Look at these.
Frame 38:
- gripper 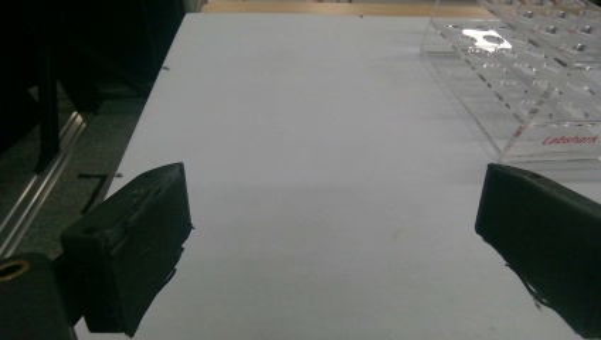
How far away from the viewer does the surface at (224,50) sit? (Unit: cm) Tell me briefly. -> About 28.7 cm from the camera.
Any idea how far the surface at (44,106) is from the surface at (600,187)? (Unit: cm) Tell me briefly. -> approx 144.4 cm
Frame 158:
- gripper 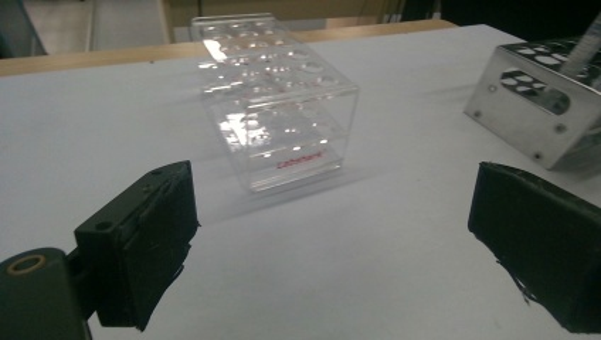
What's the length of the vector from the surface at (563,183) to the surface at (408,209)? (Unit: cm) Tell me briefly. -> 15.0 cm or so.
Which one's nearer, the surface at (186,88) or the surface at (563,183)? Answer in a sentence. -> It looks like the surface at (563,183) is nearer.
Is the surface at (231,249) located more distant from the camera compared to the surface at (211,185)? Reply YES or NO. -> NO.
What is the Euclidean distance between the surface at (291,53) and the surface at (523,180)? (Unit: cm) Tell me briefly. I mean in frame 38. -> Close to 24.9 cm.
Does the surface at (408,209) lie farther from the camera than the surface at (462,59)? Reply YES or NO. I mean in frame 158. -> NO.
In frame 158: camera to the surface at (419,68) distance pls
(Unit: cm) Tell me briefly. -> Estimated at 41.1 cm.
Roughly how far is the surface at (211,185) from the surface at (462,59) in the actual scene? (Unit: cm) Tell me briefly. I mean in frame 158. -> About 41.6 cm, straight-line.
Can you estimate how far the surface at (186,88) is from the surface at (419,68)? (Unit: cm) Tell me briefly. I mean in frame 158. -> Estimated: 29.7 cm.
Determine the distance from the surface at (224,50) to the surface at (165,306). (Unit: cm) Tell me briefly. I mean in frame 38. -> Approximately 23.2 cm.
